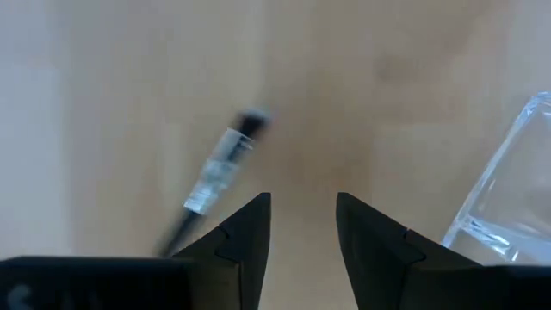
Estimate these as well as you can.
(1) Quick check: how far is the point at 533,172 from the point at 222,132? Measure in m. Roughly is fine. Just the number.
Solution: 0.12
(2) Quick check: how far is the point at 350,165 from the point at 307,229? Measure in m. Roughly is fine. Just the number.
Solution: 0.03
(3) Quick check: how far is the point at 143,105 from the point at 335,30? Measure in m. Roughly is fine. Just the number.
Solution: 0.08
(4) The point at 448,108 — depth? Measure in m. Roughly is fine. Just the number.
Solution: 0.10
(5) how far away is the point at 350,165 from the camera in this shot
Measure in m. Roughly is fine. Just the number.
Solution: 0.11
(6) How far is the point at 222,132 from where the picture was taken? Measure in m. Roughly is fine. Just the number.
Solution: 0.11
